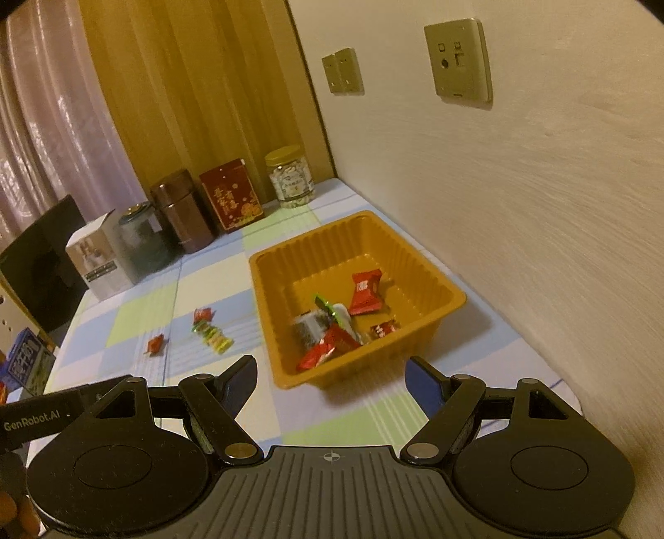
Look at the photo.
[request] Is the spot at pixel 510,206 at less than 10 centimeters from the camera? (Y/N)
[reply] N
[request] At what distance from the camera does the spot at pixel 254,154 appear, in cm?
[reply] The camera is 73.0 centimeters from the spot at pixel 254,154.
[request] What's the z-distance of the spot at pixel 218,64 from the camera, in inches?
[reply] It's about 22.5 inches away.
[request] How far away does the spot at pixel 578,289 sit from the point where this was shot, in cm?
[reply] 21.0 centimeters from the camera.
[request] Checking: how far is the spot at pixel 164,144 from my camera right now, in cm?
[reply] Roughly 63.7 centimeters.
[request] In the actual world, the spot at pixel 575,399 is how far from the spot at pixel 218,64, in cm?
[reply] About 90.3 centimeters.
